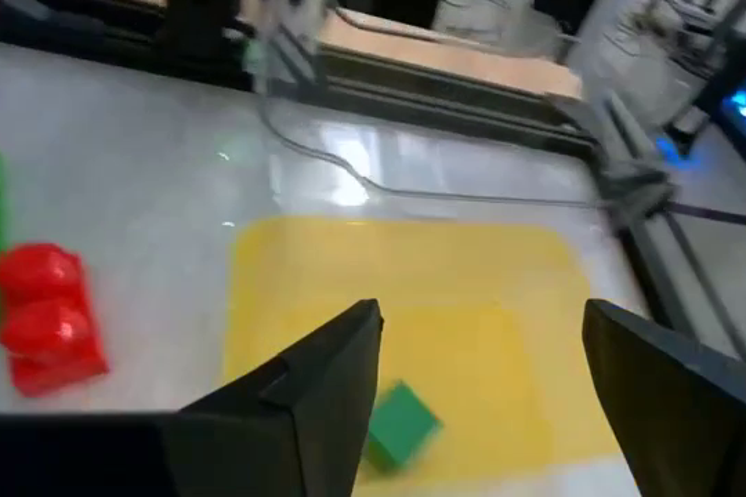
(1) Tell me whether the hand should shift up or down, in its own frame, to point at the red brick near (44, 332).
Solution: You'd move down.
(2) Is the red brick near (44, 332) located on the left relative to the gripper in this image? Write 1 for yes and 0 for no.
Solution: 1
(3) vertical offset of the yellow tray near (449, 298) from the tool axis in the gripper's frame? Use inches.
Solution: Move 3.3in down.
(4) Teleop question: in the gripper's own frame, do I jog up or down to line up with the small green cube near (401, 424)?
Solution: Shift down.
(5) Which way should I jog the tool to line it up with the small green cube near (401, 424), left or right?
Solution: Going by the photo, left.
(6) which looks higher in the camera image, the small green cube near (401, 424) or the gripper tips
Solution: The gripper tips are higher in the camera image.
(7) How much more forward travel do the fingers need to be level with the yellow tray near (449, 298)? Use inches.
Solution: Looks like 7.0in.
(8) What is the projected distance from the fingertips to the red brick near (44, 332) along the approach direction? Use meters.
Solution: 0.065m from the fingertips.
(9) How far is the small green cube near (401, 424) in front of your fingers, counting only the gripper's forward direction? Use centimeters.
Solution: 7.3cm more.
